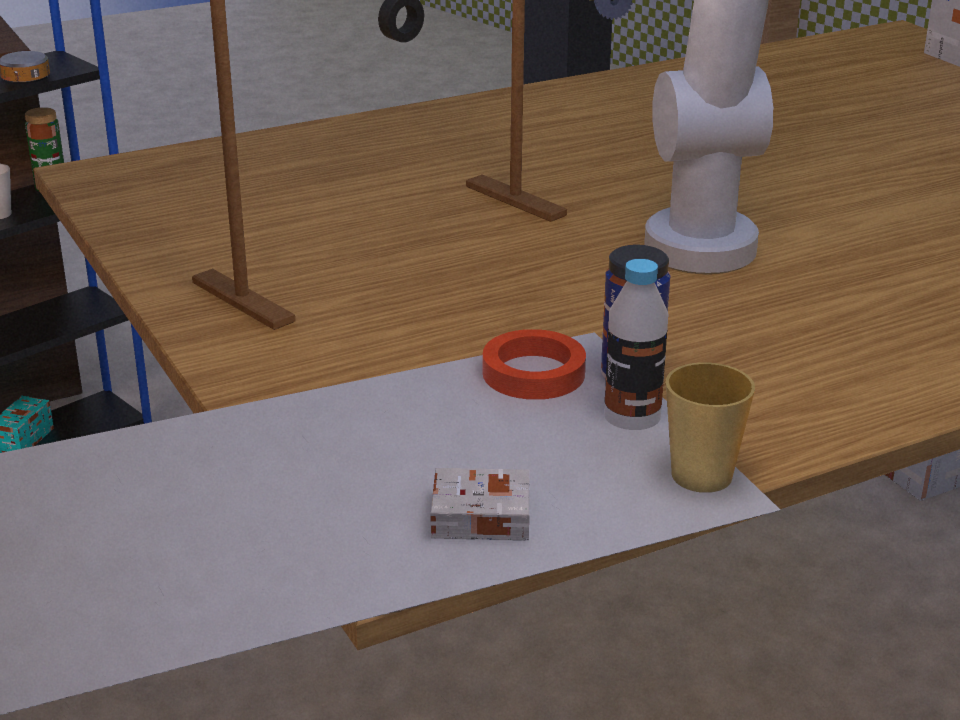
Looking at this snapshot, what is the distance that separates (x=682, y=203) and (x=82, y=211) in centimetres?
77.4

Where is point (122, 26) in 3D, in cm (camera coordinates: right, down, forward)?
(-134.0, -125.0, 550.1)

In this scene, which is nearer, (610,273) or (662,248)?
(610,273)

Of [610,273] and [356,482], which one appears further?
[610,273]

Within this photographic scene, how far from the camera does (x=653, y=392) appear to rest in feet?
4.669

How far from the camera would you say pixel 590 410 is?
4.824 ft

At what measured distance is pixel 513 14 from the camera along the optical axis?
181.2 cm

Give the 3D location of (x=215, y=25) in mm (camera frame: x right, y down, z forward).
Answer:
(-273, -345, 1514)

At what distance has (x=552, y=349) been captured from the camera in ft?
5.111

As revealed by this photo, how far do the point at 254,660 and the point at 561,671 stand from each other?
0.498m

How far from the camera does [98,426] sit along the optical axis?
298.2cm

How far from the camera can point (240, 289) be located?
1.661m

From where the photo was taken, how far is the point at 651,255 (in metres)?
1.465

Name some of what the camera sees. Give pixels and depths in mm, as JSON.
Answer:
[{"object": "bottle", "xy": [636, 350], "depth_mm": 1395}]

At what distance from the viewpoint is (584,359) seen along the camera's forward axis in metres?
1.513

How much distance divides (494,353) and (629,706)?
0.970 meters

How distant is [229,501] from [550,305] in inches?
19.68

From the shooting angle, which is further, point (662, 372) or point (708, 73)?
point (708, 73)
